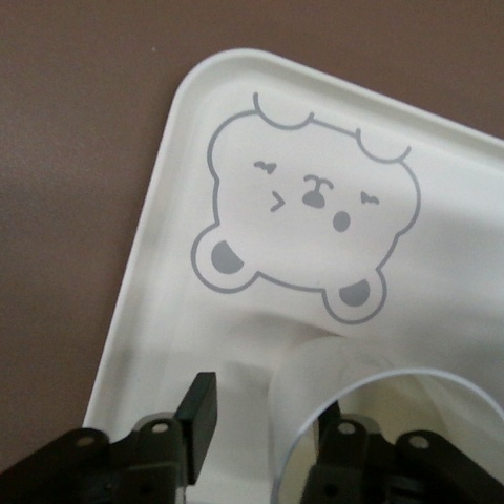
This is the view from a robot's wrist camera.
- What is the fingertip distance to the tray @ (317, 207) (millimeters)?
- Roughly 91 mm.
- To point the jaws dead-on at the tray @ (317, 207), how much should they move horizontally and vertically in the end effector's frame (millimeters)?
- 23 mm right, then 82 mm up.
